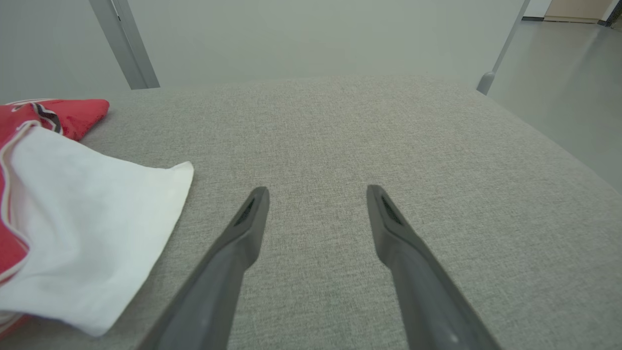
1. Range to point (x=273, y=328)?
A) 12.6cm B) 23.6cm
A
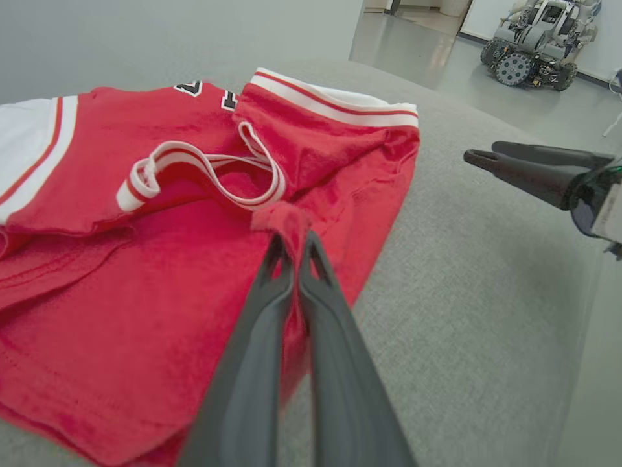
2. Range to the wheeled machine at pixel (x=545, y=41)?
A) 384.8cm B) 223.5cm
B
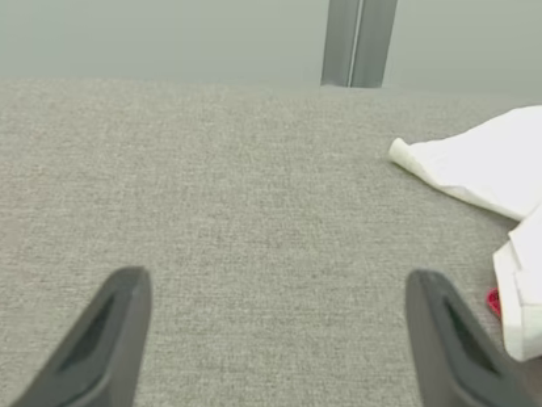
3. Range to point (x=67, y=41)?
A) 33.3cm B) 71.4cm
B
